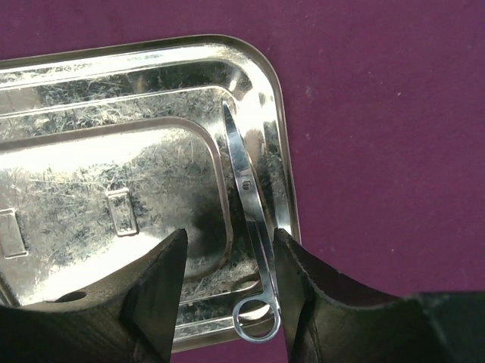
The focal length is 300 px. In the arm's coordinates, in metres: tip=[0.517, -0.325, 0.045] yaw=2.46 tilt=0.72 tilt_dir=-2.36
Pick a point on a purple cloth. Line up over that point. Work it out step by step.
Purple cloth: at (381, 77)
Spot straight below the gripper: (229, 223)
Error right in the image ≈ 0.085 m
Error up in the image ≈ 0.081 m
Image right, in the arm's axes = (cos(yaw), sin(yaw)) = (cos(2.46), sin(2.46)) = (-0.777, 0.630)
Image up, in the arm's axes = (-sin(yaw), cos(yaw)) = (-0.630, -0.777)
Move = error right * image right + error up * image up = 0.085 * (-0.777, 0.630) + 0.081 * (-0.630, -0.777) = (-0.117, -0.009) m
Goal = tip + move = (0.517, -0.325) + (-0.117, -0.009) = (0.400, -0.334) m
Length of the move = sqrt((-0.117)^2 + (-0.009)^2) = 0.117 m
Already lined up (within 0.02 m)? 0.117 >= 0.02, so no
